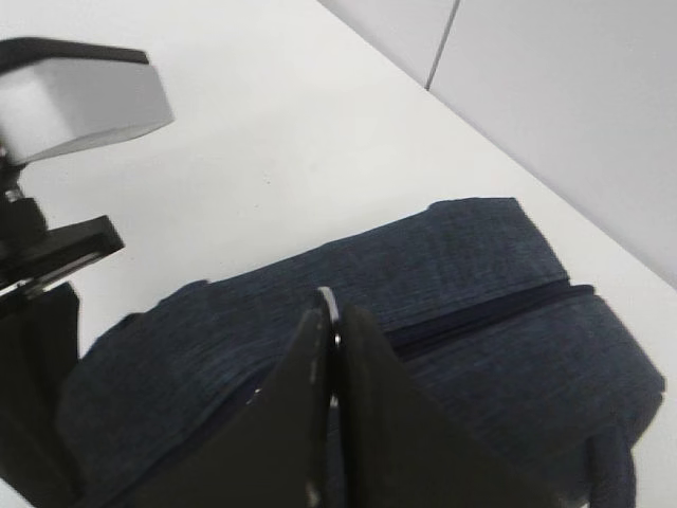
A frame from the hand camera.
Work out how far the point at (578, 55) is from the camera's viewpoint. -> Approx. 0.433 meters
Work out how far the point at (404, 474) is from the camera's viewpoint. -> Approx. 0.061 meters
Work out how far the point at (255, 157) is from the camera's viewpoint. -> Approx. 0.501 meters
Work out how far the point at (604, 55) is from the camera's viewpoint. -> Approx. 0.416 meters
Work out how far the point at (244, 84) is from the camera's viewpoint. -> Approx. 0.567 meters
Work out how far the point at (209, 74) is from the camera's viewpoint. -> Approx. 0.569 meters
